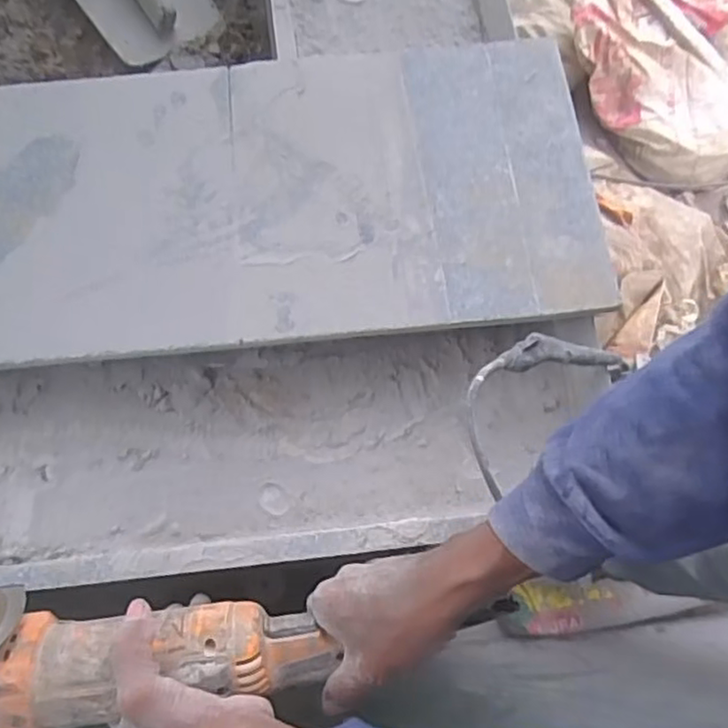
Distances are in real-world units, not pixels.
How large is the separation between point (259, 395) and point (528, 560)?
9.80 inches

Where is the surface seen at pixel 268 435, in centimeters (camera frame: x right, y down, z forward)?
(-8.0, 5.9, 52.7)

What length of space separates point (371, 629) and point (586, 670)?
61.5 centimetres

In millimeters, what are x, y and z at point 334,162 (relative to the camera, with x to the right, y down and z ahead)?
(-25, -168, 527)

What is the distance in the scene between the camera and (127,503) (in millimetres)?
504

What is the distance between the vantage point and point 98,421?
520 millimetres

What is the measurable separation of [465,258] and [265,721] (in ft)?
1.151

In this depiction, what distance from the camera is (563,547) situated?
383 millimetres

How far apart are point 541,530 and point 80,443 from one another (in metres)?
0.361

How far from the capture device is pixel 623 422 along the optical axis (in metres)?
0.366

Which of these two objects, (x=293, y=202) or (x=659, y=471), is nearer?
(x=659, y=471)

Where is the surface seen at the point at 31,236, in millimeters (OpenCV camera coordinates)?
(-266, -102, 488)

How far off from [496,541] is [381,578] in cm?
8.3

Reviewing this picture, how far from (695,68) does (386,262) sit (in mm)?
1340

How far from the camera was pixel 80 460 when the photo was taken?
0.512m

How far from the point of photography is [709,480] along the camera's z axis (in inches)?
13.78

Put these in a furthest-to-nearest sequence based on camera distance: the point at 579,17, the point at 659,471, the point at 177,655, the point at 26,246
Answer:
the point at 579,17 > the point at 26,246 > the point at 177,655 > the point at 659,471

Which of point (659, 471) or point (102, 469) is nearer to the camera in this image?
point (659, 471)

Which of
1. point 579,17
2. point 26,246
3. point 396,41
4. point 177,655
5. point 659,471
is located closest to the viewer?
point 659,471

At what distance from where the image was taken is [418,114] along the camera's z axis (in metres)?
0.544

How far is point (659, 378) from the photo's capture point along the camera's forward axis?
0.363 m

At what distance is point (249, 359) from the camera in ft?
1.765

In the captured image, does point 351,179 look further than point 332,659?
Yes
